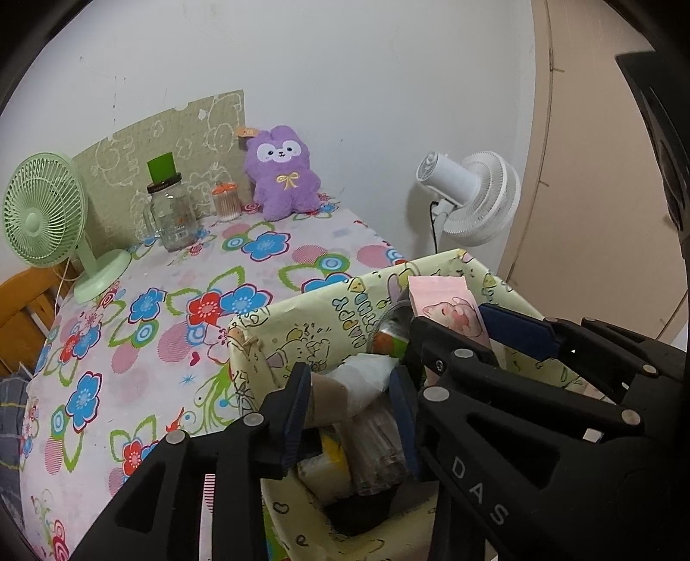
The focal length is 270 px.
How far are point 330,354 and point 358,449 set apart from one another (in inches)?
3.43

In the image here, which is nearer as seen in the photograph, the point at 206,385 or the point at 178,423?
the point at 178,423

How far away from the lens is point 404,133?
0.63 m

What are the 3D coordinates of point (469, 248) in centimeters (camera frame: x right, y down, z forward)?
(54.1, -23.7, 107.6)

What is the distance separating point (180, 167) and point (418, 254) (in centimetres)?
82.7

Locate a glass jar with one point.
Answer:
(172, 212)

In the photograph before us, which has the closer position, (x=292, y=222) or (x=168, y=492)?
(x=168, y=492)

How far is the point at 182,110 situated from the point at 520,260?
136.9 cm

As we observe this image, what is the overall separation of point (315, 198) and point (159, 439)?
1.596 feet

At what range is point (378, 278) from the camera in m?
0.19

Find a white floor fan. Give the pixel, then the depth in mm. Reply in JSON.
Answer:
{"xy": [469, 194], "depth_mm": 606}

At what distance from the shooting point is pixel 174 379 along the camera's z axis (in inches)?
9.23

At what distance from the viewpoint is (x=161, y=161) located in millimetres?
338

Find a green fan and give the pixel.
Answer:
(43, 215)

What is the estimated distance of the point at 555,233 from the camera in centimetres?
81.8

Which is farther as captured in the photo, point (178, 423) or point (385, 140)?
point (385, 140)

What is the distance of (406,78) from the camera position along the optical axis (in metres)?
0.52

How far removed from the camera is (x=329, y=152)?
0.60 meters

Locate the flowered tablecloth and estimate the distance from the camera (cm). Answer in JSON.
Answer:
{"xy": [172, 302], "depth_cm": 32.7}

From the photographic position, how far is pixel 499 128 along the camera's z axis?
2.384 feet

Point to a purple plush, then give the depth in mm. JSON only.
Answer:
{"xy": [280, 172], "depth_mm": 462}

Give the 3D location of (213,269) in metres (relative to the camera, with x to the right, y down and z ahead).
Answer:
(-0.213, -0.051, 0.382)

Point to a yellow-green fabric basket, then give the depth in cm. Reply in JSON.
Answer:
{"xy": [345, 302], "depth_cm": 18.5}
